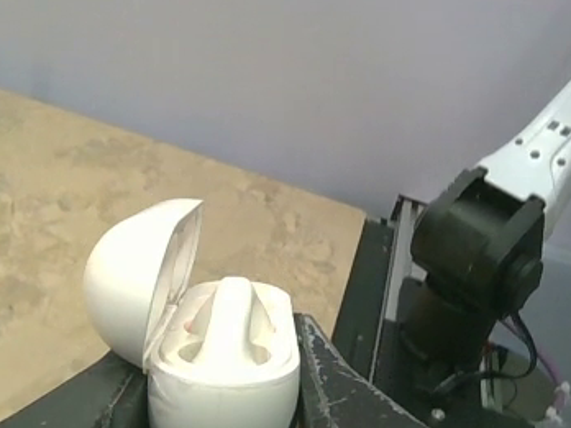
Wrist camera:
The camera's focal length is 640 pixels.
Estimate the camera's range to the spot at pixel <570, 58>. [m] 0.674 meters
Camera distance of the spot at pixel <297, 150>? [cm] 78.5 centimeters
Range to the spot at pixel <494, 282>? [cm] 42.8 centimeters
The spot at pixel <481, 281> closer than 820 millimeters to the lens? yes
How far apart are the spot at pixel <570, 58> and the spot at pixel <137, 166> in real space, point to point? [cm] 47.3 centimeters
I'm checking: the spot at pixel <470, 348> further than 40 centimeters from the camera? yes
